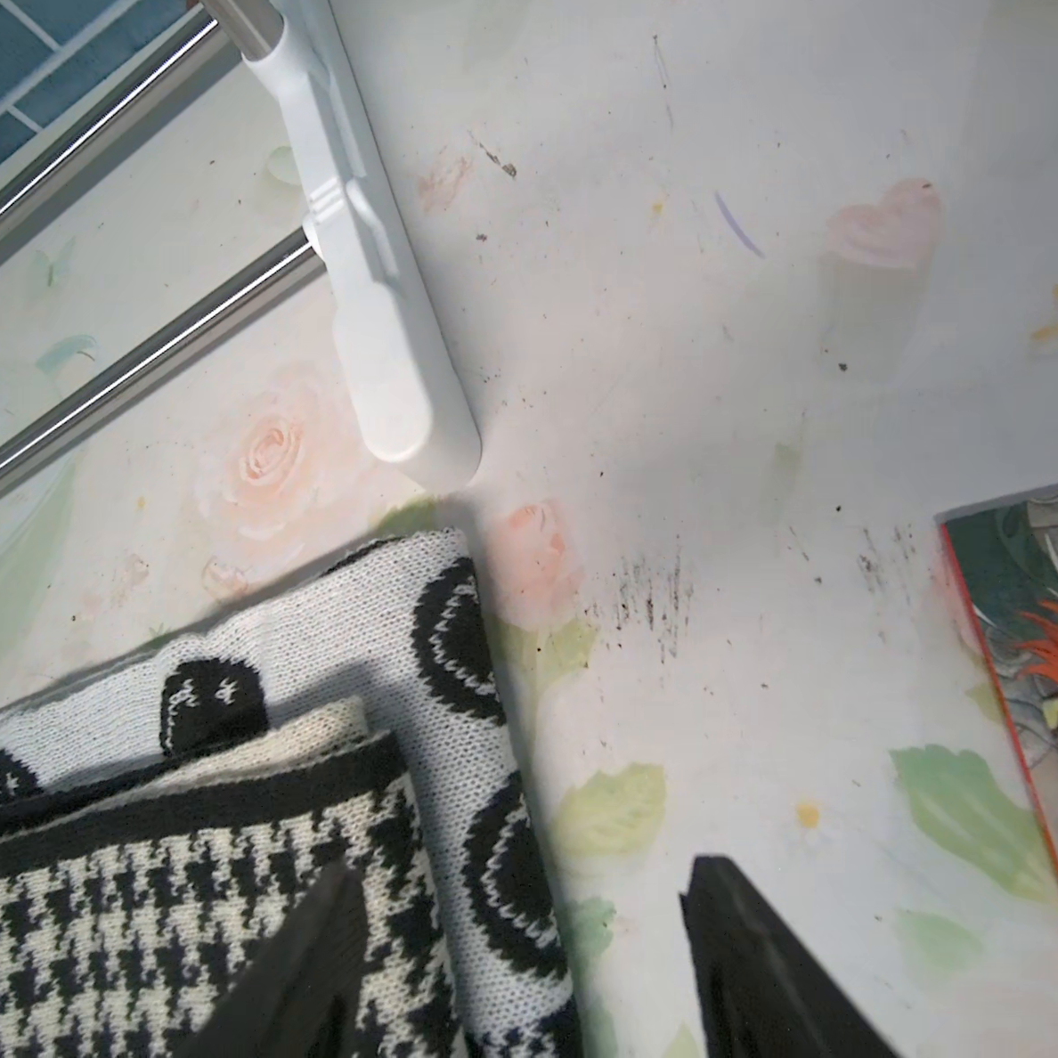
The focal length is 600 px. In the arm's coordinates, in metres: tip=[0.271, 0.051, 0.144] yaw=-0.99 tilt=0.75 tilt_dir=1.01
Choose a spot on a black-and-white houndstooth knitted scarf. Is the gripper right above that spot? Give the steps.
Black-and-white houndstooth knitted scarf: at (93, 915)
Going straight down, the gripper lands at: (646, 766)
Gap right in the picture ≈ -0.211 m
Gap up in the picture ≈ -0.059 m
Picture right, in the arm's axes = (cos(yaw), sin(yaw)) = (cos(-0.99), sin(-0.99)) = (0.549, -0.836)
Picture up, in the arm's axes = (-sin(yaw), cos(yaw)) = (0.836, 0.549)
Move = gap right · picture right + gap up · picture up = -0.211 · (0.549, -0.836) + (-0.059) · (0.836, 0.549) = (-0.165, 0.144) m
Goal = tip + move = (0.271, 0.051) + (-0.165, 0.144) = (0.106, 0.195) m
Distance to move = √((-0.165)² + 0.144²) = 0.219 m
Lined up (within 0.02 m)? 0.219 ≥ 0.02, so no
